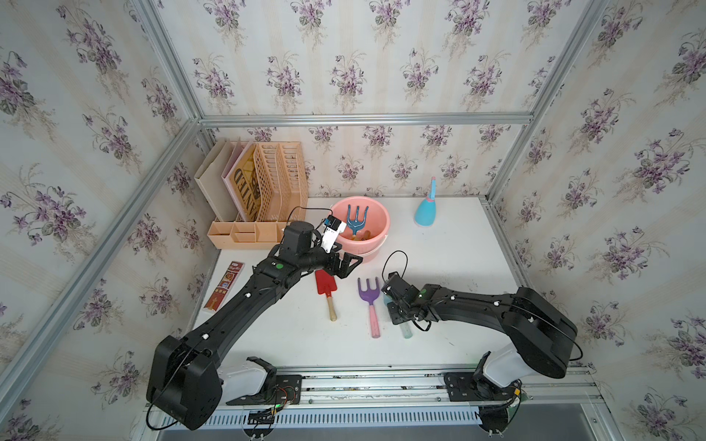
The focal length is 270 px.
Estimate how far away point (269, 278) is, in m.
0.549
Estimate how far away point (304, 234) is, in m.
0.608
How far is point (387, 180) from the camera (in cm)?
121.5
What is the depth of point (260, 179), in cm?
107.2
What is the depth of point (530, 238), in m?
1.049
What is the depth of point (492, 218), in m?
1.185
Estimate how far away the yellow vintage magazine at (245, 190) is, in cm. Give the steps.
Physical span ≈ 22.6 cm
Edge pixels: (241, 160), (249, 220)
Apparent span = √((249 − 241)² + (220 − 160)²) = 61 px
Distance from the camera = focal length × physical span / apparent span = 270 × 22.6 / 61 = 100.0 cm
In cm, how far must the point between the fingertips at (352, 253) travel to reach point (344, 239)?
9.6
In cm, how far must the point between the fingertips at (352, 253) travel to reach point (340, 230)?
10.6
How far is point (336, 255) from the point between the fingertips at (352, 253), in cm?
11.0
